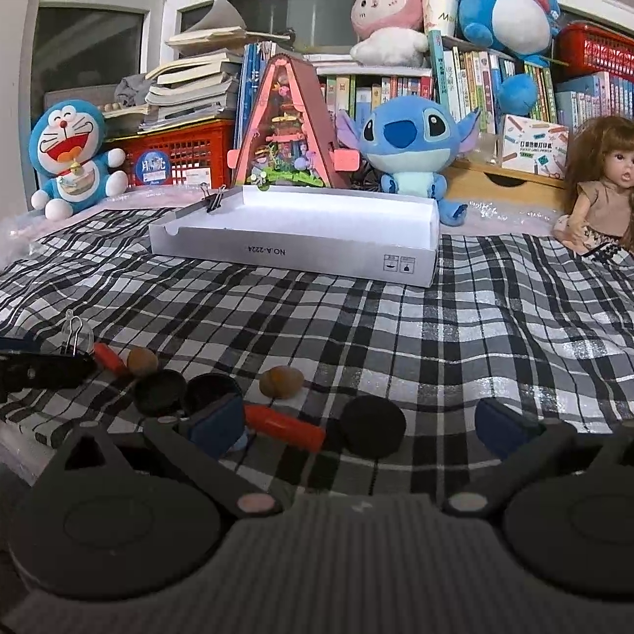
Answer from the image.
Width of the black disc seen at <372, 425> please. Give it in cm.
3.4 centimetres
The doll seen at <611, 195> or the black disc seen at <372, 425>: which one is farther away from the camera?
the doll
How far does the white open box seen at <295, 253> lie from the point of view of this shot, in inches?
12.7 inches
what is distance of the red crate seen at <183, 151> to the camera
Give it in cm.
61.1 centimetres
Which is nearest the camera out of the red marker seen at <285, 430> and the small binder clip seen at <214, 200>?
the red marker
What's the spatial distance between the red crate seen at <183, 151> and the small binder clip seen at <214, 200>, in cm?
27.4 centimetres
